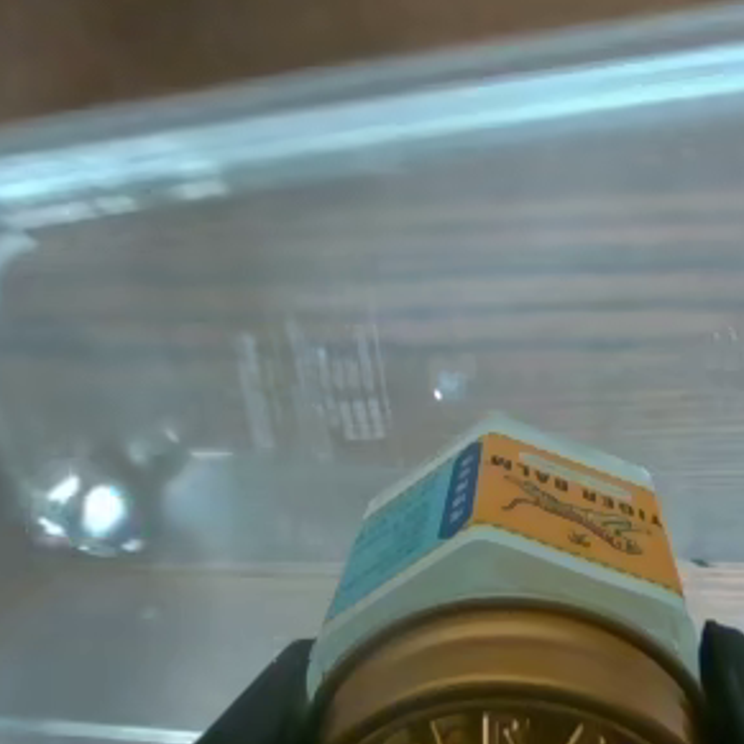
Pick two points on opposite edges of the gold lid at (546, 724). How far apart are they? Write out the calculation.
True size ≈ 3.3 cm
Edges: (323, 724), (696, 724)
Size in the image = 696 - 323 = 373 px
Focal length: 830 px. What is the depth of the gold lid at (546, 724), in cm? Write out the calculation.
Depth = focal length * true size / size in the image = 830 * 3.3 / 373 = 7.3 cm
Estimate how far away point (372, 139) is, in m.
0.21
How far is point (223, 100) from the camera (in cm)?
21.2
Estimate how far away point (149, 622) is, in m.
0.27
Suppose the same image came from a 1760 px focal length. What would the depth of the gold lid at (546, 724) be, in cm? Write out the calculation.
Depth = focal length * true size / size in the image = 1760 * 3.3 / 373 = 15.6 cm
